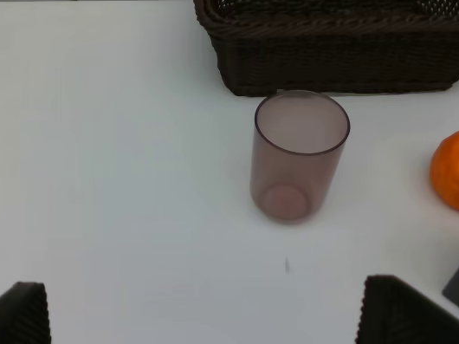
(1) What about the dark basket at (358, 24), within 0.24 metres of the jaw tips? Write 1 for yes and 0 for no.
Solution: 0
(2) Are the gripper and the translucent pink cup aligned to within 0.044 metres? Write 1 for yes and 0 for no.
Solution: 0
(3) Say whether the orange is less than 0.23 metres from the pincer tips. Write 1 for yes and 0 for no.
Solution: 0
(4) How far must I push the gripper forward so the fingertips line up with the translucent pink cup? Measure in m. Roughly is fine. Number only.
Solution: 0.28
